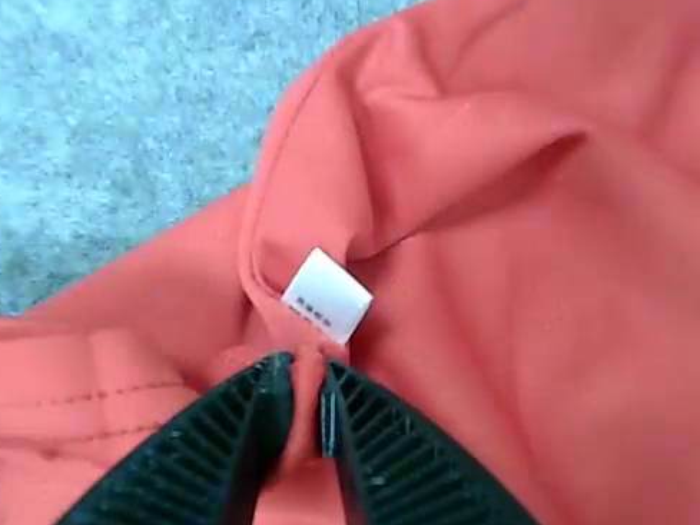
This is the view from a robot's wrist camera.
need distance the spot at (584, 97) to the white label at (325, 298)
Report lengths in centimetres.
7.1 cm

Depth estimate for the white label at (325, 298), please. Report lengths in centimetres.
13.3 cm

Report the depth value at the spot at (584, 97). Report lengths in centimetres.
14.4 cm

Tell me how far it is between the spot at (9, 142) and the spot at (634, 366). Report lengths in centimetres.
14.3 cm

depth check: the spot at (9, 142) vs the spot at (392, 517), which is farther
the spot at (9, 142)

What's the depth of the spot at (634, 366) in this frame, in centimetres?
14.6 cm

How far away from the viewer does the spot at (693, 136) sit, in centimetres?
14.6 cm

